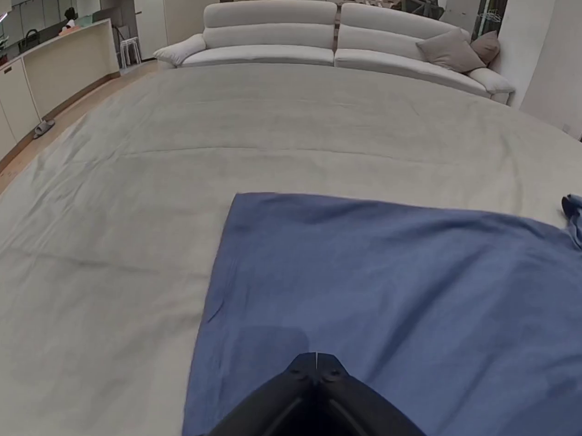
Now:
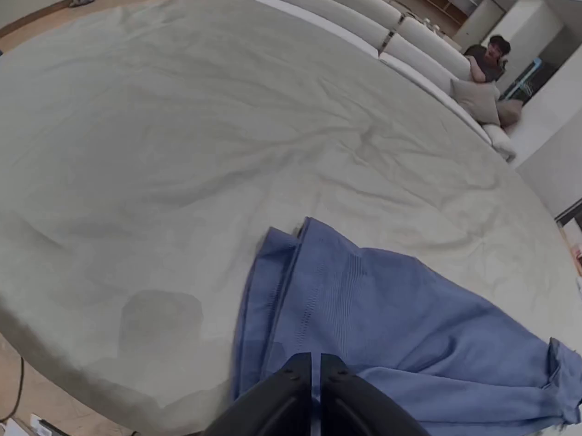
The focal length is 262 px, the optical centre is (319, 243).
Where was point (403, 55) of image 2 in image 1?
[359, 43]
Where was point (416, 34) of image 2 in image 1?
[362, 16]
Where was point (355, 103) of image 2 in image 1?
[266, 161]
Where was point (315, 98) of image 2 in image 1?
[204, 191]
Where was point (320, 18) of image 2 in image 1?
[261, 47]
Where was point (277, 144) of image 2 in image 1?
[145, 314]
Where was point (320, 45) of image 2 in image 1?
[232, 93]
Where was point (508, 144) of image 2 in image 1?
[502, 82]
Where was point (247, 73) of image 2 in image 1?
[124, 203]
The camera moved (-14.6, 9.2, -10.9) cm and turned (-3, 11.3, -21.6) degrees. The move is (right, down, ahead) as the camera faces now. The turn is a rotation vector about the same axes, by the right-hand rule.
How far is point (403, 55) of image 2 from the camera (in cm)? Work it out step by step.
Match in image 1: (359, 43)
Lens distortion: too large to triangulate
Estimated depth ≈ 180.4 cm
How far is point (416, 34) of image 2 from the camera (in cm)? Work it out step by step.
Match in image 1: (362, 16)
Lens distortion: too large to triangulate
Estimated depth ≈ 170.0 cm
